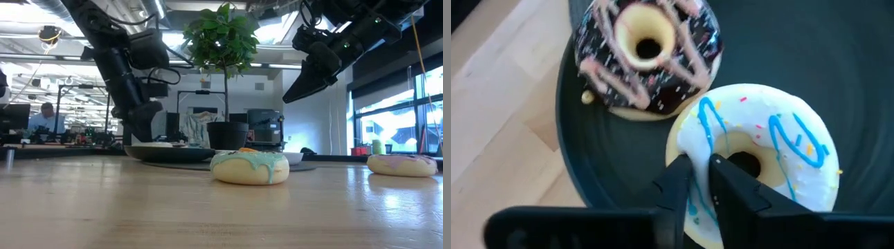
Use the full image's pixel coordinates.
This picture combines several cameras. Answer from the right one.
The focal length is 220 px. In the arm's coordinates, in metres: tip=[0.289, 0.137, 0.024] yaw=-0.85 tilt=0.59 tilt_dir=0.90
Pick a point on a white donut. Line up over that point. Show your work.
White donut: at (763, 159)
Where the gripper would land: (696, 167)
Gap right in the picture ≈ 0.032 m
Gap up in the picture ≈ 0.002 m
Picture right, in the arm's axes = (cos(yaw), sin(yaw)) = (cos(-0.85), sin(-0.85)) = (0.660, -0.751)
Picture up, in the arm's axes = (-sin(yaw), cos(yaw)) = (0.751, 0.660)
Move = gap right × picture right + gap up × picture up = 0.032 × (0.660, -0.751) + 0.002 × (0.751, 0.660) = (0.023, -0.023) m
New position = tip + move = (0.289, 0.137) + (0.023, -0.023) = (0.312, 0.114) m
Length of the move = √(0.023² + (-0.023)²) = 0.033 m
Lined up before the move (within 0.02 m)? 0.033 ≥ 0.02, so no
